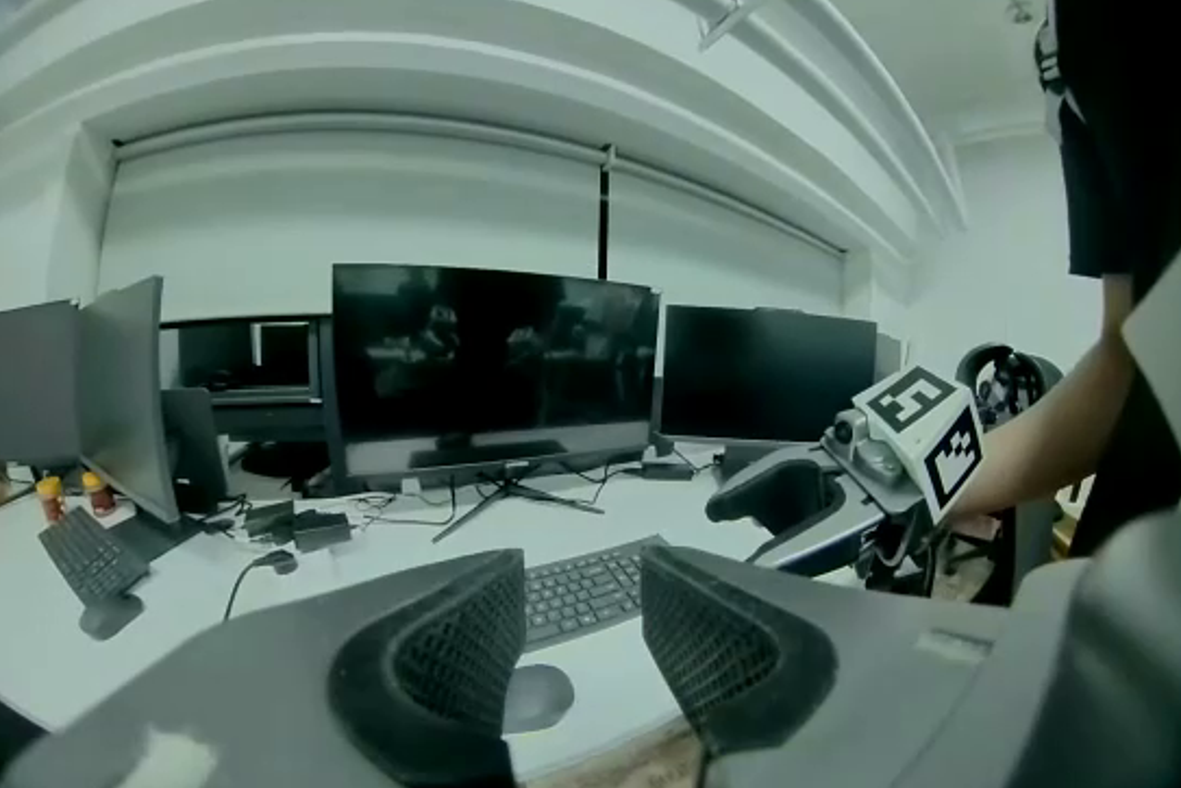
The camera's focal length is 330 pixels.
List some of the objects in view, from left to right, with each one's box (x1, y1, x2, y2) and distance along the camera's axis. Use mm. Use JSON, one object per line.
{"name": "black computer monitor", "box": [333, 266, 659, 479], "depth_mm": 527}
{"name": "black keyboard", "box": [524, 538, 663, 651], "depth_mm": 387}
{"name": "black power adapter", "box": [624, 461, 696, 481], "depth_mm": 822}
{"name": "black computer monitor", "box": [659, 307, 877, 444], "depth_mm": 730}

